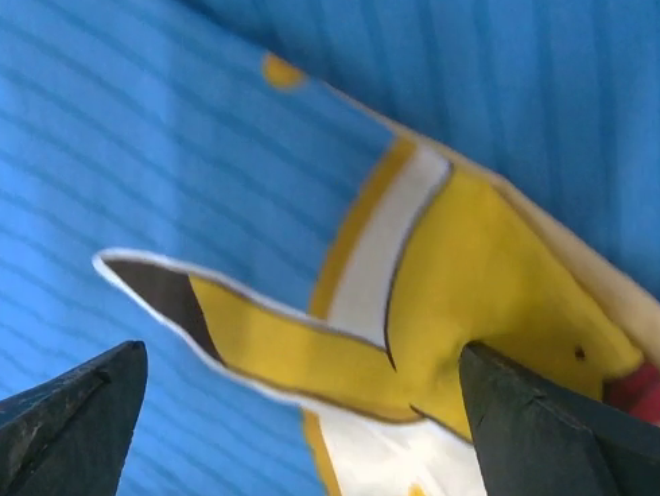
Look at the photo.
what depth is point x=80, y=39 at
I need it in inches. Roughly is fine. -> 5 inches, roughly.
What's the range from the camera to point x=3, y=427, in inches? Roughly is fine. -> 3 inches or so.
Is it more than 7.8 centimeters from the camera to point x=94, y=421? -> yes
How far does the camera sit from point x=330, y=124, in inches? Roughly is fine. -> That's 5 inches.
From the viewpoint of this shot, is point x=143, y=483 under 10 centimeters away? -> no
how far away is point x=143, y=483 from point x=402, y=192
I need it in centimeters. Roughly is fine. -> About 14 centimeters apart.
